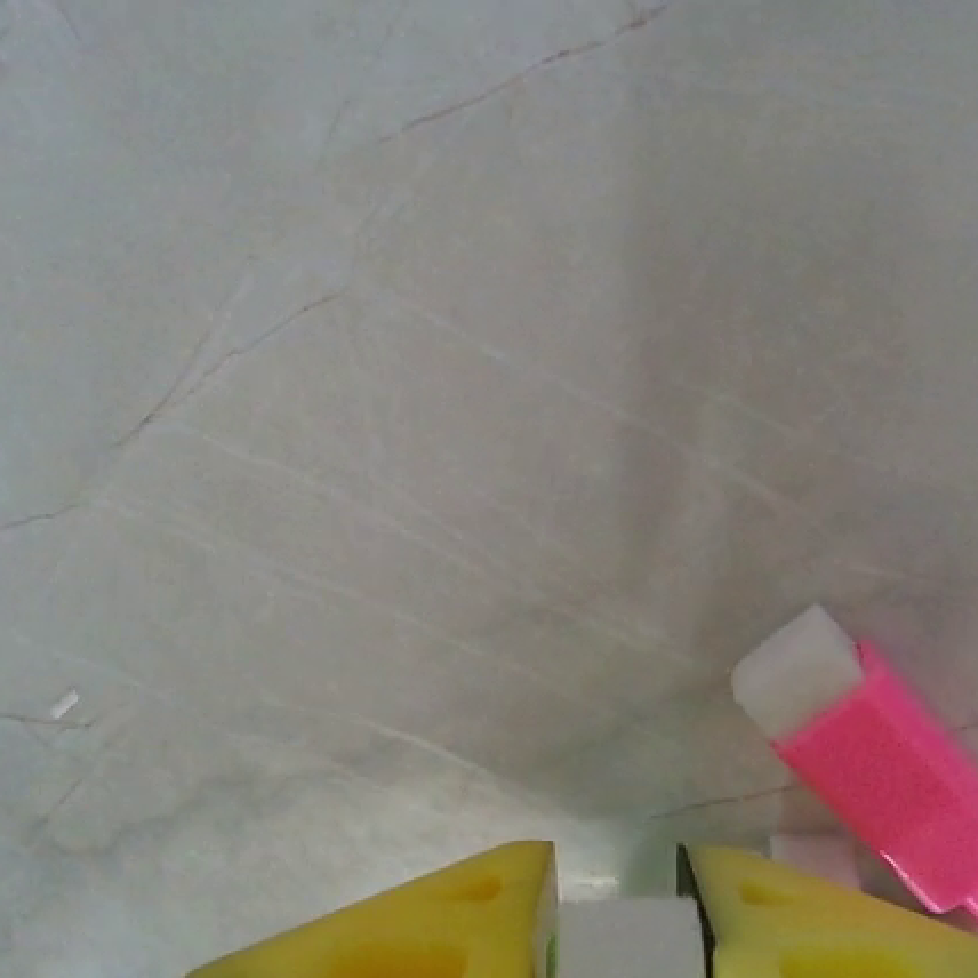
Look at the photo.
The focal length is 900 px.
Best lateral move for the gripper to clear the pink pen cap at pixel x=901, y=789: left.
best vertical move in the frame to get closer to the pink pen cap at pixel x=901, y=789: up
